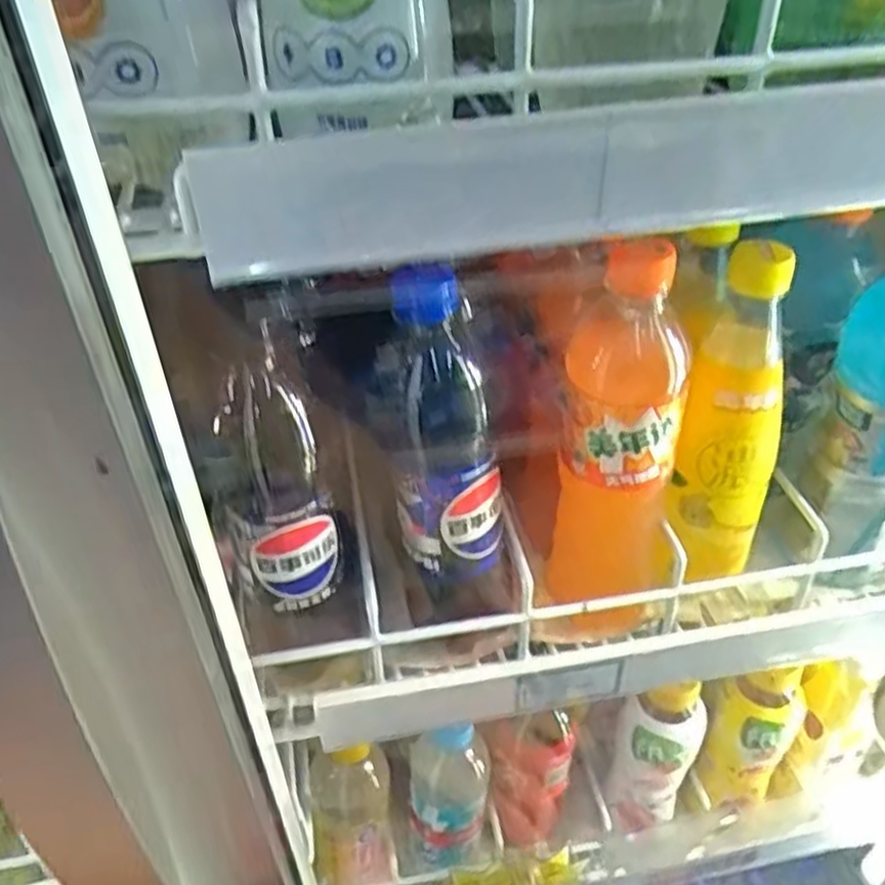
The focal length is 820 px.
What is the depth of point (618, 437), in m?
0.407
